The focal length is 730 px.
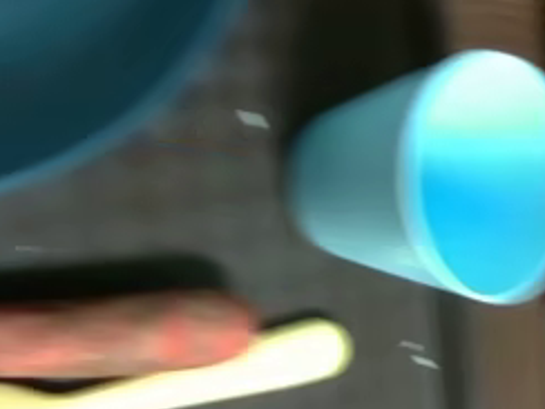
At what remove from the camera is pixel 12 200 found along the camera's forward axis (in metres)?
0.23

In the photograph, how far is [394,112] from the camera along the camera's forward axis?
0.21 meters

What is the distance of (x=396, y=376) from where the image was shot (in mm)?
301

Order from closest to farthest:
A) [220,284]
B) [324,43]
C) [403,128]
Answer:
[403,128]
[220,284]
[324,43]

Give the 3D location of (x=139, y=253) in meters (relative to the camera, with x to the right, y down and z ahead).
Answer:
(-0.042, 0.017, 0.250)

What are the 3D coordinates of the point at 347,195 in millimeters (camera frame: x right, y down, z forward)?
(25, -3, 234)

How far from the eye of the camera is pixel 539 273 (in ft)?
0.73

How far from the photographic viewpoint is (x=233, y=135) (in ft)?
0.87

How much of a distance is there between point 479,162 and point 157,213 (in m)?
0.11

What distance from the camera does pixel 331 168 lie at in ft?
0.80

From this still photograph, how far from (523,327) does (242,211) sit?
165mm

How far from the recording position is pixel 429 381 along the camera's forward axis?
310 mm

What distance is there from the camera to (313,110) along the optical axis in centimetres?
28.2

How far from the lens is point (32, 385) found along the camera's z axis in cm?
23.1

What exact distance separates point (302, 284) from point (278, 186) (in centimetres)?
3.9

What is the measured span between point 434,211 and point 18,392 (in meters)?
0.15

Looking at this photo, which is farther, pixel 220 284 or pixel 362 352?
pixel 362 352

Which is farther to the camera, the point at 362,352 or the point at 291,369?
the point at 362,352

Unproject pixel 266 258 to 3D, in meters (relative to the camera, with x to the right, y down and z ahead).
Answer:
(-0.001, 0.020, 0.272)

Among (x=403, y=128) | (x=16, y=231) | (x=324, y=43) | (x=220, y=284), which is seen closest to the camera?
(x=403, y=128)

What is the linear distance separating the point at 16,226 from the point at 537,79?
16.8 cm

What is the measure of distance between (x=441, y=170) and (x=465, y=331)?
0.09m

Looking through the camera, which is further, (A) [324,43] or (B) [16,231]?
(A) [324,43]
